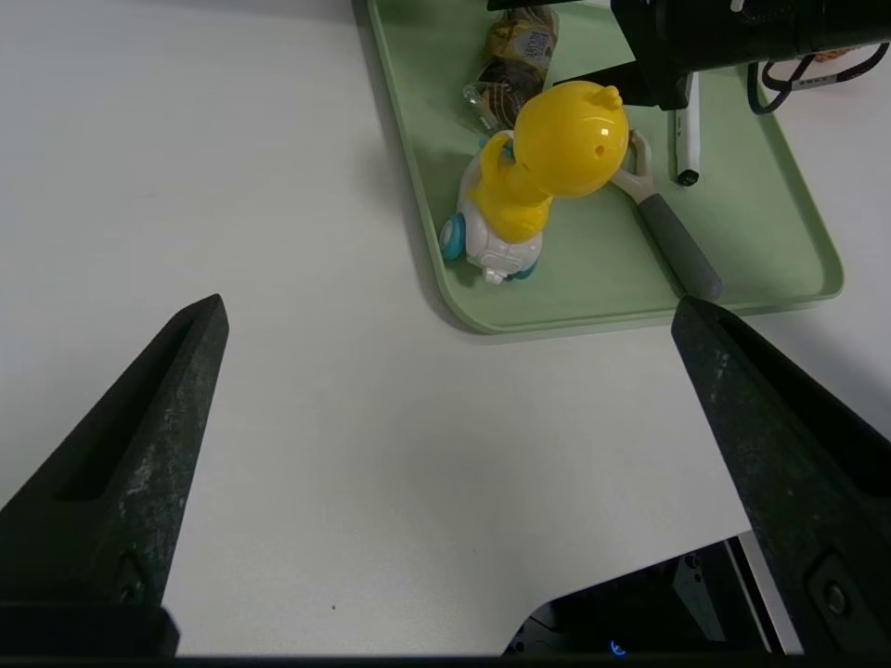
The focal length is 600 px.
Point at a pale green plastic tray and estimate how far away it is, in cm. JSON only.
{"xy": [598, 284], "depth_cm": 39.3}
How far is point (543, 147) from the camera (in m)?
0.277
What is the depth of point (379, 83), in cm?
38.4
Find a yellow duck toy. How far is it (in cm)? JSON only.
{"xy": [548, 160], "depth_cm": 27.7}
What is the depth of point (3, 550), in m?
0.067
